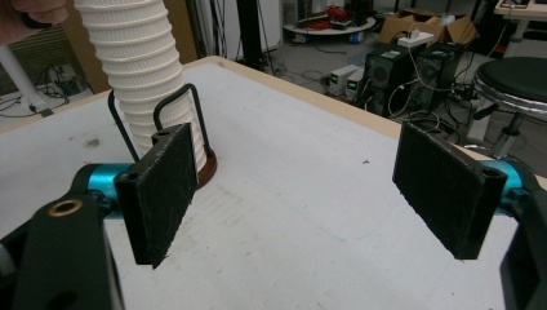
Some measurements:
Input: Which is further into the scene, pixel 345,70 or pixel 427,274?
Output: Pixel 345,70.
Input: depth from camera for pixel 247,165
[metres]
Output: ~0.398 meters.
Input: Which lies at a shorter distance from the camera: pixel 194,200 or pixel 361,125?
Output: Pixel 194,200.
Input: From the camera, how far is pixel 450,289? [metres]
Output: ~0.246 meters.
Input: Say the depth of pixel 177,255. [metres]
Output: ~0.291 meters.
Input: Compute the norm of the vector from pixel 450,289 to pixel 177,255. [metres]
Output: ~0.261 meters.
